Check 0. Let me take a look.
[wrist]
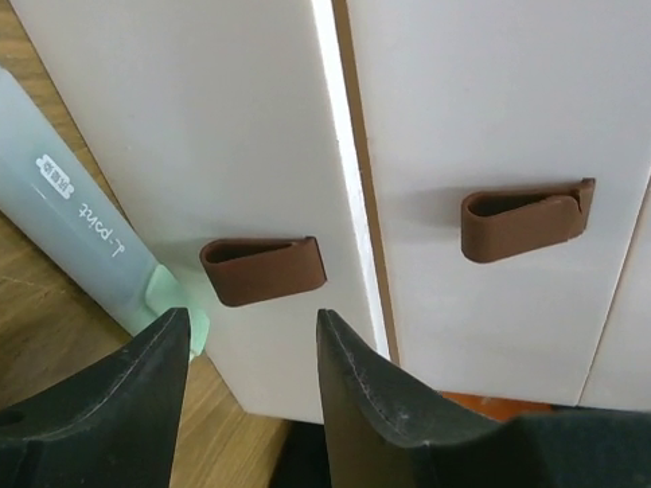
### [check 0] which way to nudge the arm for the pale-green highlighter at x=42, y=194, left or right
Left.

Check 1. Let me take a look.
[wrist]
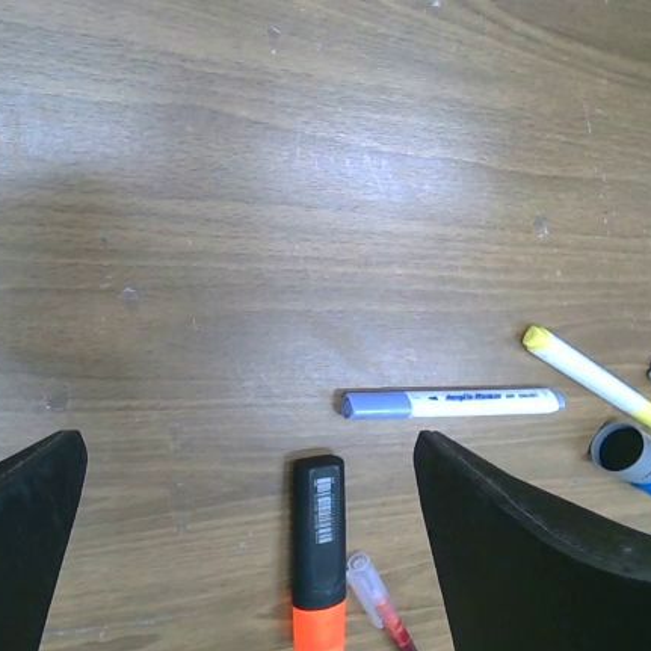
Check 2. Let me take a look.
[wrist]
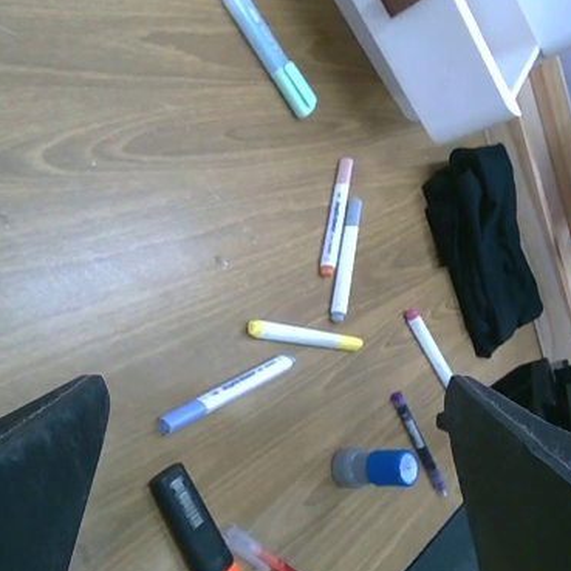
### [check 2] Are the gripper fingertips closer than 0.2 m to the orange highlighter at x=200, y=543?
No.

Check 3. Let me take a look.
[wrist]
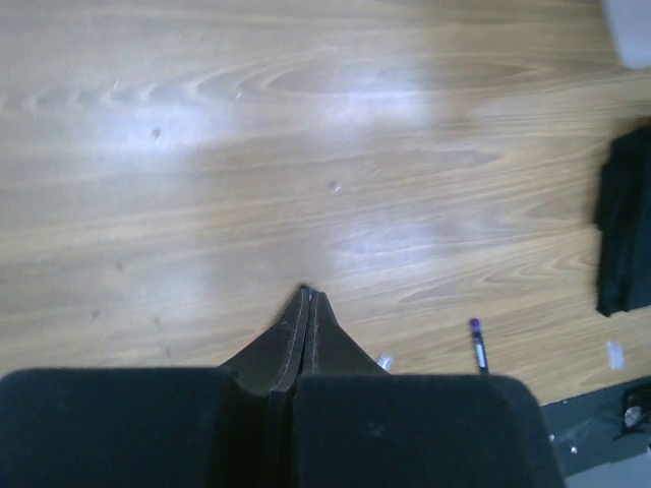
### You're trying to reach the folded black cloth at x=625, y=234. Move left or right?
Right.

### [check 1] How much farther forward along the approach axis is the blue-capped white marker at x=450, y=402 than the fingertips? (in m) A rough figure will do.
0.09 m.

